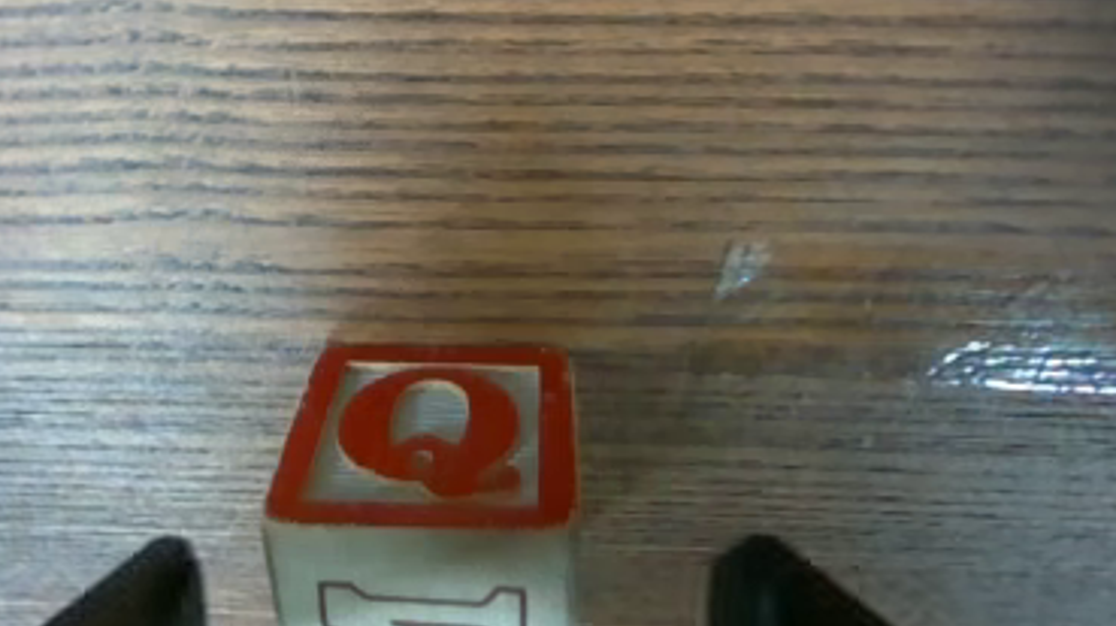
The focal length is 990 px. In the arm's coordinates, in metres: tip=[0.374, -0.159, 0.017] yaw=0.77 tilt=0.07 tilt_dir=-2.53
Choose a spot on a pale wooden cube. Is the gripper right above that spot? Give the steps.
Pale wooden cube: at (421, 542)
Spot straight below the gripper: (463, 589)
Gap right in the image ~ -0.004 m
Gap up in the image ~ 0.009 m
Image right, in the arm's axes = (cos(yaw), sin(yaw)) = (cos(0.77), sin(0.77)) = (0.718, 0.696)
Image up, in the arm's axes = (-sin(yaw), cos(yaw)) = (-0.696, 0.718)
Move = gap right * image right + gap up * image up = -0.004 * (0.718, 0.696) + 0.009 * (-0.696, 0.718) = (-0.009, 0.004) m
Target = tip + move = (0.374, -0.159) + (-0.009, 0.004) = (0.365, -0.155) m
Distance to move = sqrt((-0.009)**2 + 0.004**2) = 0.010 m
Lined up (within 0.02 m)? 0.010 < 0.02, so yes
